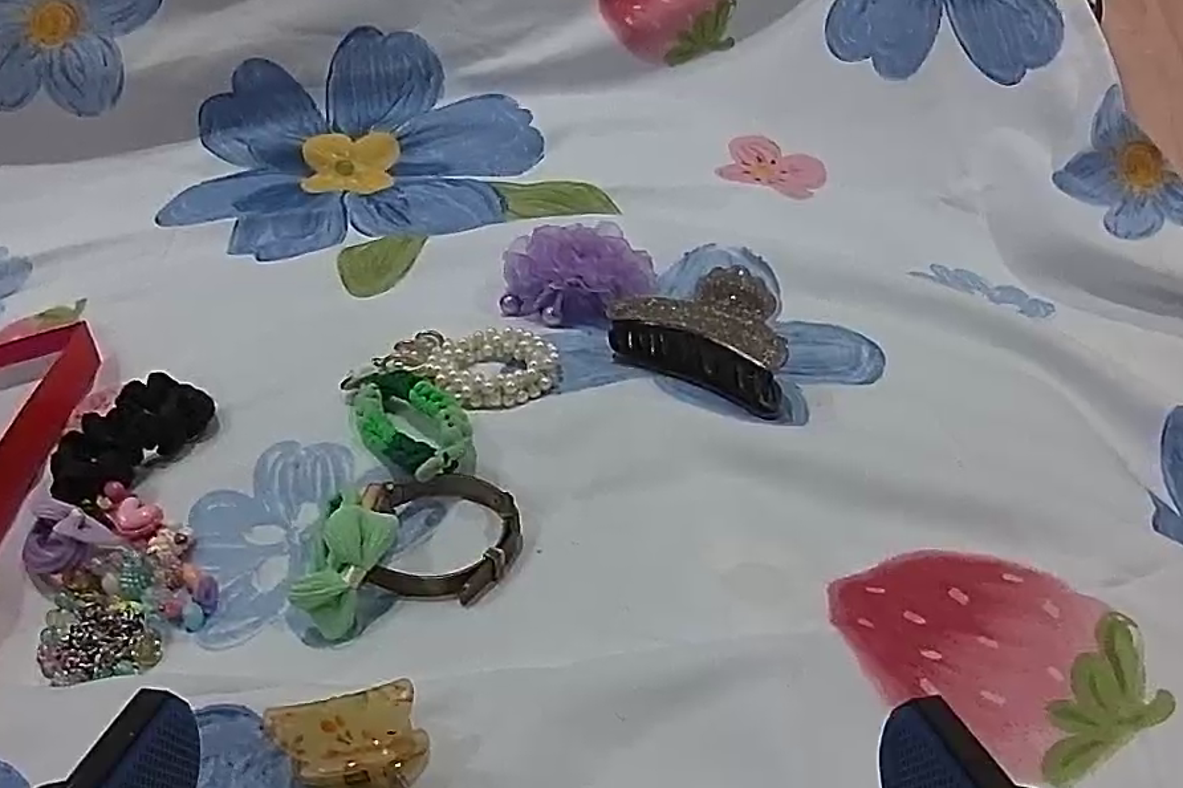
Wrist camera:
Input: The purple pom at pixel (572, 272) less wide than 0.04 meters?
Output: Nope.
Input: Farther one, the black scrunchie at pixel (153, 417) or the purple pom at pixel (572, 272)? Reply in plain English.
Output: That's the purple pom.
